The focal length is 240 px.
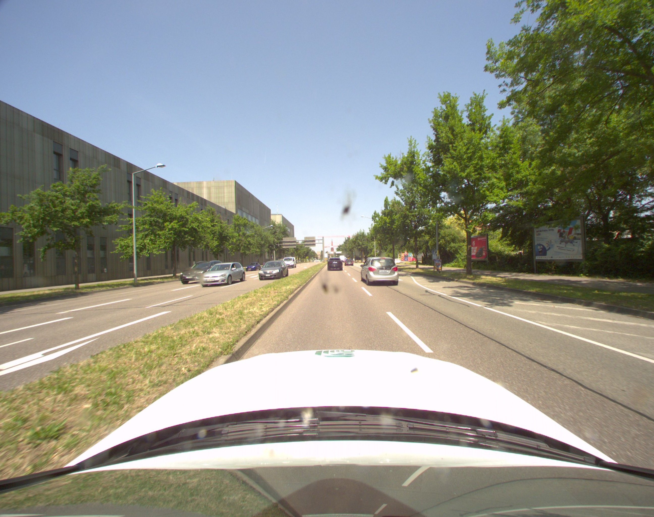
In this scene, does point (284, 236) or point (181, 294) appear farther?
point (284, 236)

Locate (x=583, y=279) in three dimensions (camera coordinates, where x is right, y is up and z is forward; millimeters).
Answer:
(12592, -1126, 12223)

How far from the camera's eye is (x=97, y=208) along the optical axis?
1750cm

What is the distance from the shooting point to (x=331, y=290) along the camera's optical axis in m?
11.7

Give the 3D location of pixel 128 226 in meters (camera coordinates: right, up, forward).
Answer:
(-20.30, 3.06, 24.49)

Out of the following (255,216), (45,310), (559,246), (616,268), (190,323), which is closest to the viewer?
(190,323)

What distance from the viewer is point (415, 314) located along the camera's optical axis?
6522 millimetres

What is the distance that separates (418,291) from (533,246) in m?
15.3

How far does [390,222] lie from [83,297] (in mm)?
30877

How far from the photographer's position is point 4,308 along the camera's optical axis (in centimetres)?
1058

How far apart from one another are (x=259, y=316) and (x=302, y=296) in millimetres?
4320

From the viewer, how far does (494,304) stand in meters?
7.73

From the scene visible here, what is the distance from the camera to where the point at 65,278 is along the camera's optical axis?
2178cm

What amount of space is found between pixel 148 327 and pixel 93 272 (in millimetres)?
26838

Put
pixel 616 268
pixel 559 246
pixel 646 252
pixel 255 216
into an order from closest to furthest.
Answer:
1. pixel 646 252
2. pixel 616 268
3. pixel 559 246
4. pixel 255 216

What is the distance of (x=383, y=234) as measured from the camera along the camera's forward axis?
37326 mm

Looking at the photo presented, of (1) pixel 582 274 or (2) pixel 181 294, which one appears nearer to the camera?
(2) pixel 181 294

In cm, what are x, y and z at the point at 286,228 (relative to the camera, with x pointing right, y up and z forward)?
(-1371, 861, 7455)

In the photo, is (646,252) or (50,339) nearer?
(50,339)

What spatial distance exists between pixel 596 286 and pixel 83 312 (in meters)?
19.3

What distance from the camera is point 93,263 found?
24279mm

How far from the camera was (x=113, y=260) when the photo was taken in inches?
1046

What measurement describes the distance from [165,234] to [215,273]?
11.6m
